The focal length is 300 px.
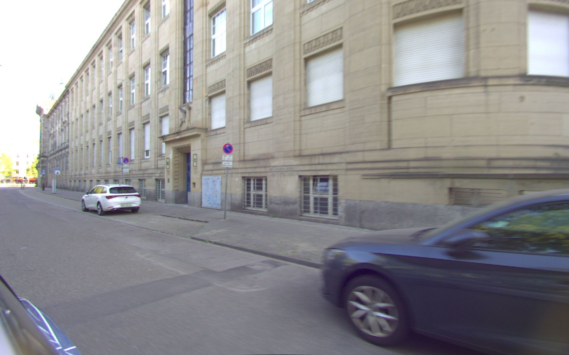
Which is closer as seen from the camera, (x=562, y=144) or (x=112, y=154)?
(x=562, y=144)

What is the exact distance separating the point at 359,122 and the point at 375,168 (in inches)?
56.7

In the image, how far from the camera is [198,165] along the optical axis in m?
15.5

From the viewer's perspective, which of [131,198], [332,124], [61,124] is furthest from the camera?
[61,124]

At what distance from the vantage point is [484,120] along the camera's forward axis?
723cm

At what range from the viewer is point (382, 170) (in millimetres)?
8171

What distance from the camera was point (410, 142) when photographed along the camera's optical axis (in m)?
7.88

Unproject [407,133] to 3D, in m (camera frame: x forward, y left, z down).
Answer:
(7.92, -3.42, -1.13)

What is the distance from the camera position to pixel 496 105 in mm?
7162

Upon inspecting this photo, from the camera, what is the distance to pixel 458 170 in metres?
7.28

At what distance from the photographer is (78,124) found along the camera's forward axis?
131ft

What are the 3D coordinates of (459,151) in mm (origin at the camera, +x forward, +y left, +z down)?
(7364, -4472, -616)

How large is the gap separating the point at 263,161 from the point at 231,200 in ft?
8.45

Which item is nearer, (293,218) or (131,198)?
(293,218)

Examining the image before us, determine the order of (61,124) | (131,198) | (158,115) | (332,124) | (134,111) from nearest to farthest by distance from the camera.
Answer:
(332,124) < (131,198) < (158,115) < (134,111) < (61,124)

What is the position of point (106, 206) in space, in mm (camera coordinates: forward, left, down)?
(13479, 7904, 1345)

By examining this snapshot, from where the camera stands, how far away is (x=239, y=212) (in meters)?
12.9

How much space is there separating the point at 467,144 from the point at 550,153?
1843mm

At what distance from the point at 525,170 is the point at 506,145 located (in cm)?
70

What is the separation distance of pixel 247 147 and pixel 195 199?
4.84m

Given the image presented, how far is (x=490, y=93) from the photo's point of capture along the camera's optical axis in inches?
283

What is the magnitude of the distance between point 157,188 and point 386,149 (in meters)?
16.5

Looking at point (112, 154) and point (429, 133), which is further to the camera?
point (112, 154)
